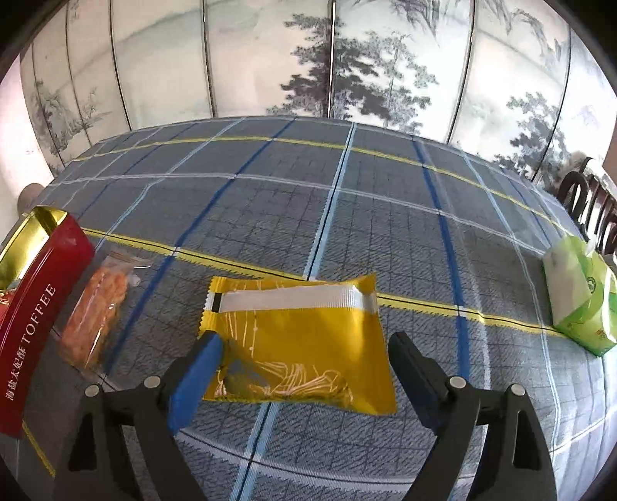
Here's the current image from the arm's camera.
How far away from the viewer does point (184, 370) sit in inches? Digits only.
2.9
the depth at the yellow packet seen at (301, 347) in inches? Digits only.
4.0
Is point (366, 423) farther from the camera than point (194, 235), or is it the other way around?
point (194, 235)
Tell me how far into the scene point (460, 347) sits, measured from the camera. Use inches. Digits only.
4.6
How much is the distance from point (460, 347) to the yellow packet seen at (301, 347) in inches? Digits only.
3.9
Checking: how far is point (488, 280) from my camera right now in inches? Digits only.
5.8
